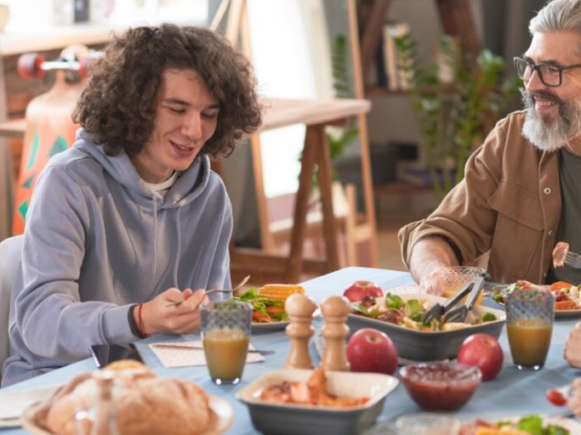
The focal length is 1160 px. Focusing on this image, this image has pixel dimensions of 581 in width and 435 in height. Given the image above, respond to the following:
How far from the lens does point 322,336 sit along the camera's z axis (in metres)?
1.86

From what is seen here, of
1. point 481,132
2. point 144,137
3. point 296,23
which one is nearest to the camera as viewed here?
point 144,137

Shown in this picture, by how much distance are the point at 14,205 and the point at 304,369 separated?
322 cm

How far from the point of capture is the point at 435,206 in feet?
22.5

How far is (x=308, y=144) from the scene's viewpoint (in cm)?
456

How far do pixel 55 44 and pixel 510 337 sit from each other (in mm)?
3496

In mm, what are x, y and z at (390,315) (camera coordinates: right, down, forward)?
(163, 161, 1890)

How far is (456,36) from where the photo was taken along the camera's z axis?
6.34 metres

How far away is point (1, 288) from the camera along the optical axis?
226 cm

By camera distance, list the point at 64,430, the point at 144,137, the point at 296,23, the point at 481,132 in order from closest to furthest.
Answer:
the point at 64,430 < the point at 144,137 < the point at 296,23 < the point at 481,132

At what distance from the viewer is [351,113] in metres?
4.55

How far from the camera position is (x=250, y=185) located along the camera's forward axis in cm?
519

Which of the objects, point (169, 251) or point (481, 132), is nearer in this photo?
point (169, 251)

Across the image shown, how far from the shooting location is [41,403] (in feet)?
4.73

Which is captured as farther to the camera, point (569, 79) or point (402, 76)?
point (402, 76)

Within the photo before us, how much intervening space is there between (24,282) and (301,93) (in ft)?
11.0

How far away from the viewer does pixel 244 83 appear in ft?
7.96

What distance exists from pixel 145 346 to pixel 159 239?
1.46 ft

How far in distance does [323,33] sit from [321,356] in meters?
3.86

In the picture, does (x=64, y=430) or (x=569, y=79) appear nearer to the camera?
(x=64, y=430)

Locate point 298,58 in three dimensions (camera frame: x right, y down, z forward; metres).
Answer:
(0.04, -0.74, 5.38)

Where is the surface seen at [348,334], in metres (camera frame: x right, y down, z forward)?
(0.09, 0.17, 1.71)

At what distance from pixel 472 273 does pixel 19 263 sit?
2.87 feet
